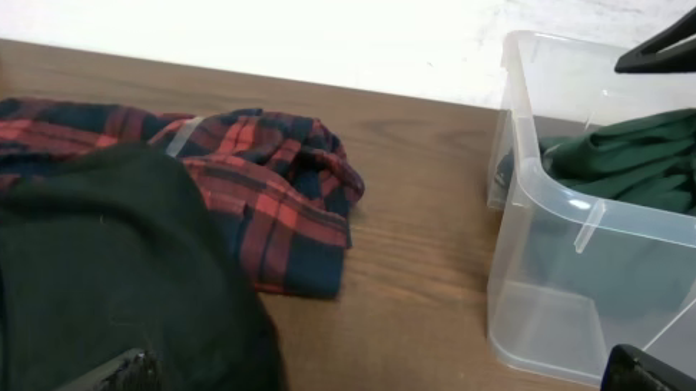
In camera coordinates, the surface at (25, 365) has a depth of 8.3 inches.
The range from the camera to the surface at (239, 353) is 9.2 inches.
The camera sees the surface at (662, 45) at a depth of 10.8 inches.
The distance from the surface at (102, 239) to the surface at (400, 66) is 17.2 inches.
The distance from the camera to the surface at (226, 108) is 21.1 inches.
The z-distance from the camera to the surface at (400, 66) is 23.4 inches.
